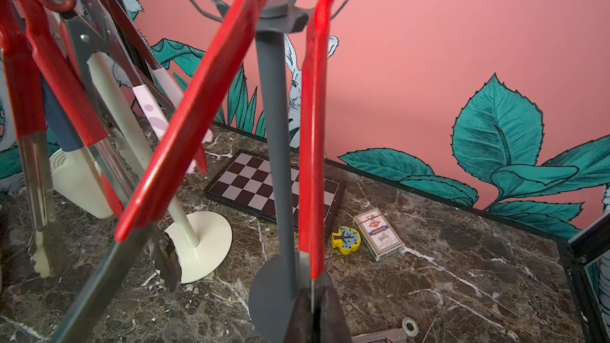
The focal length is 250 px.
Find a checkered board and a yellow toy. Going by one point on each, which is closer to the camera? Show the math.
Checkered board: at (240, 186), depth ≈ 55.0 cm
Yellow toy: at (344, 239), depth ≈ 48.6 cm
Comparison: 48.6 < 55.0
Closer: yellow toy
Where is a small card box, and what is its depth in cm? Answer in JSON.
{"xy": [384, 242], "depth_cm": 48.0}
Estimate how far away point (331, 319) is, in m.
0.074
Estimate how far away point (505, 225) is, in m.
0.540
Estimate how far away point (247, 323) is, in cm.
39.4
